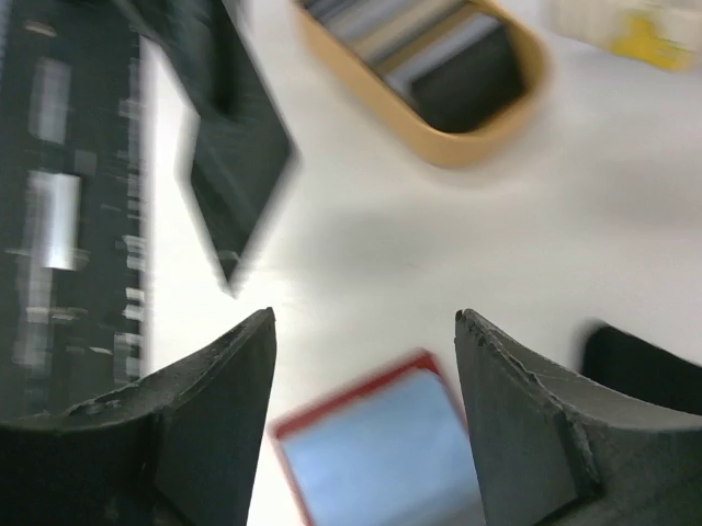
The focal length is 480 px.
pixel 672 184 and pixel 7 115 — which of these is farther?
pixel 7 115

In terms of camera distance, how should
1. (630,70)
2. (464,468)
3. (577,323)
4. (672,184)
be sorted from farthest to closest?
(630,70) > (672,184) > (577,323) > (464,468)

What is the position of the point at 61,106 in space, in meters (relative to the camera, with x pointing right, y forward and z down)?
(-0.212, 0.356, -0.115)

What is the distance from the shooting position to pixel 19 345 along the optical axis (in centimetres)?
30.0

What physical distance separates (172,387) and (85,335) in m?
0.254

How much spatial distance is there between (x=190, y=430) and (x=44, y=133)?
1.161ft

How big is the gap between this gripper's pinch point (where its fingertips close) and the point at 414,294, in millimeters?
149

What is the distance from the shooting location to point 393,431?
0.868ft

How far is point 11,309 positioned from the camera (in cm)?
30.8

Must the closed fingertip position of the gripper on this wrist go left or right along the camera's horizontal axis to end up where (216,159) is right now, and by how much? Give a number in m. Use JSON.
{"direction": "left", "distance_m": 0.044}

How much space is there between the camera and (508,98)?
0.315m

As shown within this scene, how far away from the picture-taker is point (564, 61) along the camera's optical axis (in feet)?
1.117

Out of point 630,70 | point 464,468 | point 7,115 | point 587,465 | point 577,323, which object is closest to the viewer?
point 587,465

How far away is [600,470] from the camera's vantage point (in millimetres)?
57

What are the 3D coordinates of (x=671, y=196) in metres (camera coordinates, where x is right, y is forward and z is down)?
(0.212, 0.302, -0.044)

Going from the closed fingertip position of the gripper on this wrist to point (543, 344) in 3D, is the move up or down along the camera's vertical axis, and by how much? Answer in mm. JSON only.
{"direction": "down", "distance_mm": 32}

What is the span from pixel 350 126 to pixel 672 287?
9.24 inches

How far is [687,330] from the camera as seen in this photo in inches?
10.81

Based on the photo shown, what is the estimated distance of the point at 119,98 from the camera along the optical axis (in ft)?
1.168

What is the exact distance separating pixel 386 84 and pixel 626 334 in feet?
0.681

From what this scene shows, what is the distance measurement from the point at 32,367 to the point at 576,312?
0.334 metres

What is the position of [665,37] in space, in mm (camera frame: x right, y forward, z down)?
(135, 196, -96)

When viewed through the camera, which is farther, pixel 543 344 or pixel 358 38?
pixel 358 38

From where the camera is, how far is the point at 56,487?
52 millimetres

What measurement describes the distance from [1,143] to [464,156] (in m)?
0.328

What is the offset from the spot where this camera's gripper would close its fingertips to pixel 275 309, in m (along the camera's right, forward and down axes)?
(-0.051, 0.149, 0.012)
